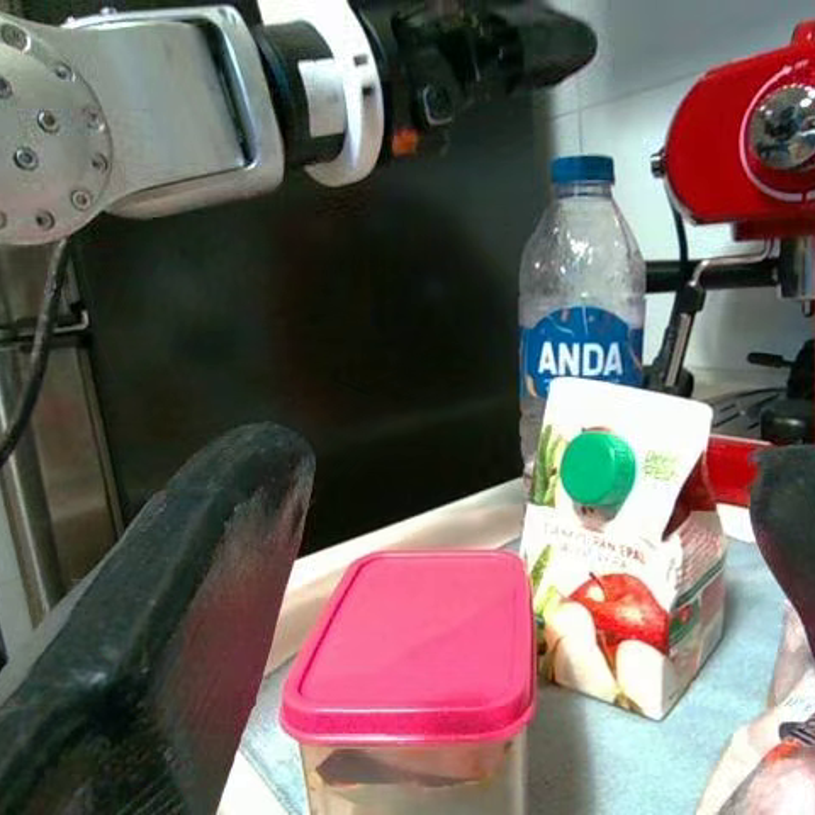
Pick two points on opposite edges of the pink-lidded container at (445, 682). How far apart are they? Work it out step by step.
Actual size ≈ 6.7 cm
Endpoints: (284, 682), (535, 682)
Size in pixels = 535 - 284 = 251 px
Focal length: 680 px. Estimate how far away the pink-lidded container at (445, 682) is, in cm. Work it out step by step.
Depth = focal length · actual size / size in pixels = 680 · 6.7 / 251 = 18.2 cm
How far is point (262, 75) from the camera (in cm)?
22.4
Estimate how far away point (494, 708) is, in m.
0.17
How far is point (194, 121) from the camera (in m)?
0.21
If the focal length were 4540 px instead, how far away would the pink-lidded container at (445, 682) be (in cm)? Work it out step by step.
Depth = focal length · actual size / size in pixels = 4540 · 6.7 / 251 = 121.2 cm
